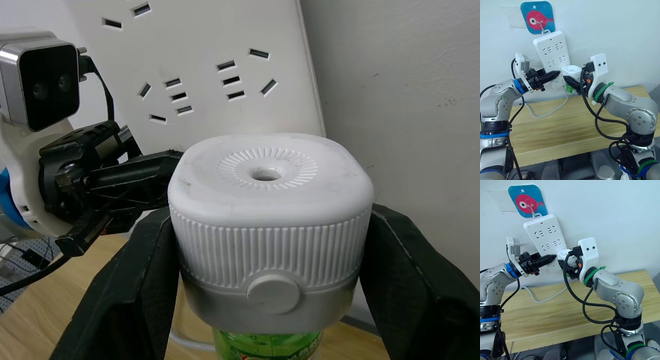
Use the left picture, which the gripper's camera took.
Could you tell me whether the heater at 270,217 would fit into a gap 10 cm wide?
Yes

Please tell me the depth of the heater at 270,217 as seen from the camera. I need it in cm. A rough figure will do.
The estimated depth of the heater at 270,217 from the camera is 6 cm.

